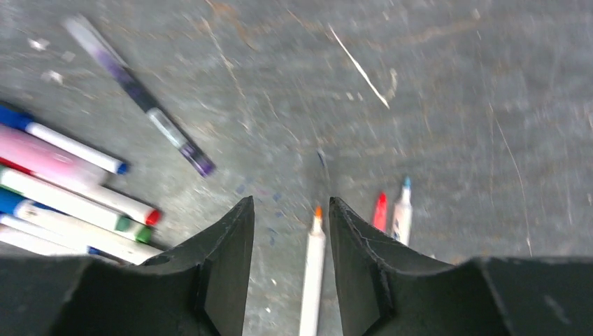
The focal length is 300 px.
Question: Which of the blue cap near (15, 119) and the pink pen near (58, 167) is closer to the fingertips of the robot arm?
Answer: the pink pen

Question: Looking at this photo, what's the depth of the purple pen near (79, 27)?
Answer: 21.4 cm

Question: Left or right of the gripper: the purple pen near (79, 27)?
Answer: left

